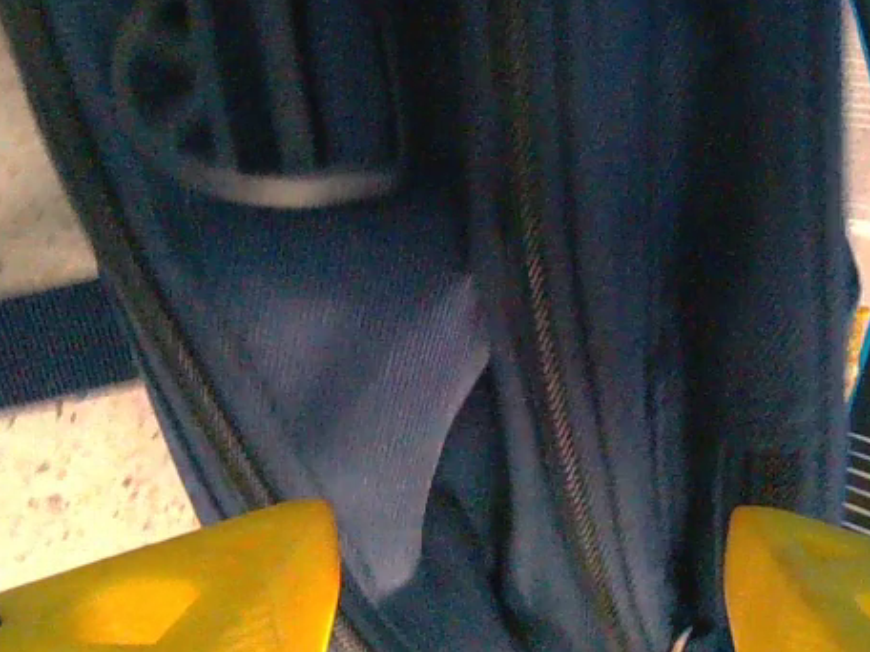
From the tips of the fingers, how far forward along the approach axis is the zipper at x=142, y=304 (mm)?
34 mm

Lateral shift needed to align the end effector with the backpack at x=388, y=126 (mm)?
left 24 mm

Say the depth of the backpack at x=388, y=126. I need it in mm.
122 mm

